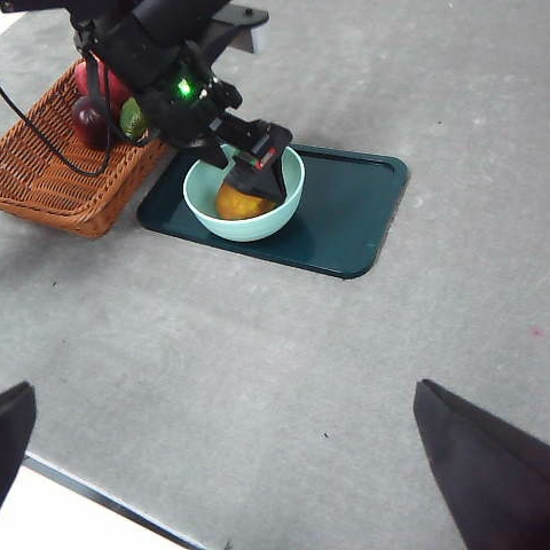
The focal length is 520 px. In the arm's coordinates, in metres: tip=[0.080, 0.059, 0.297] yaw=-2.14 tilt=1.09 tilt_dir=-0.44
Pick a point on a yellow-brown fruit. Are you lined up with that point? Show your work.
Yellow-brown fruit: pixel (238, 205)
Going straight down, the gripper lands: below the image
Error right in the image ≈ -0.044 m
Error up in the image ≈ 0.325 m
Image right, in the arm's axes = (cos(yaw), sin(yaw)) = (cos(-2.14), sin(-2.14)) = (-0.539, -0.842)
Image up, in the arm's axes = (-sin(yaw), cos(yaw)) = (0.842, -0.539)
Move = error right * image right + error up * image up = -0.044 * (-0.539, -0.842) + 0.325 * (0.842, -0.539) = (0.297, -0.138) m
Goal = tip + move = (0.080, 0.059) + (0.297, -0.138) = (0.377, -0.079) m
Distance to move = sqrt(0.297^2 + (-0.138)^2) = 0.327 m
Lined up (within 0.02 m)? 0.327 >= 0.02, so no
